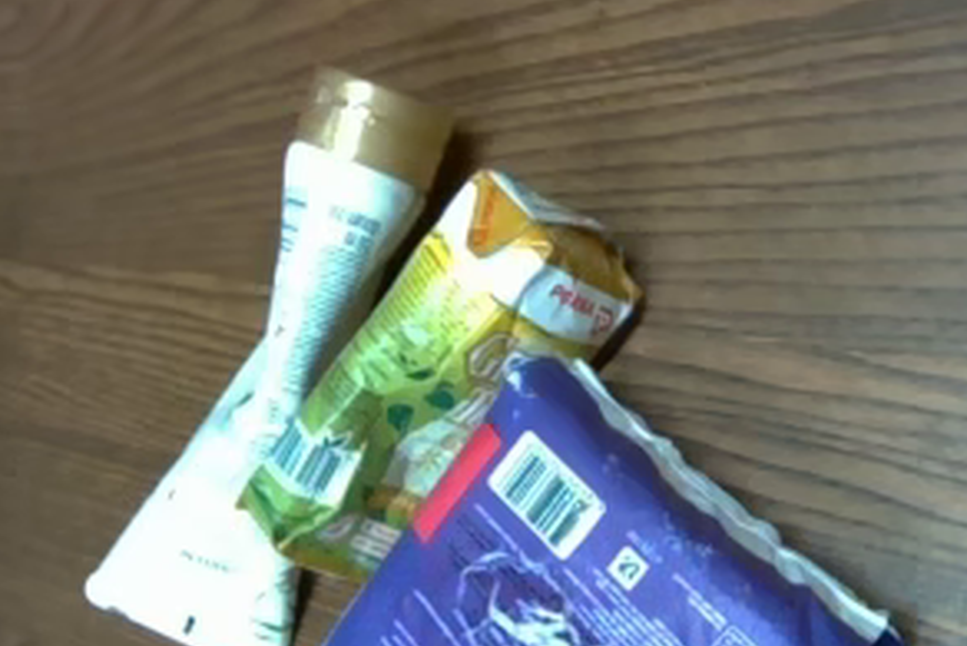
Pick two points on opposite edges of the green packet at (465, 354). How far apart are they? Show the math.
True size ≈ 13.1 cm
Endpoints: (303, 564), (573, 216)
Size in pixels = √((573 - 303)² + (564 - 216)²) = 440 px
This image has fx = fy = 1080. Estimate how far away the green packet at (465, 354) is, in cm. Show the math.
Distance from the camera = focal length · true size / size in pixels = 1080 · 13.1 / 440 = 32.2 cm
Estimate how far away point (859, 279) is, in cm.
30.6
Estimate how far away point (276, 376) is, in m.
0.346
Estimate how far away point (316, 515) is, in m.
0.316
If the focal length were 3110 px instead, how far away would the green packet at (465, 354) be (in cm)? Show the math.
Distance from the camera = focal length · true size / size in pixels = 3110 · 13.1 / 440 = 92.6 cm
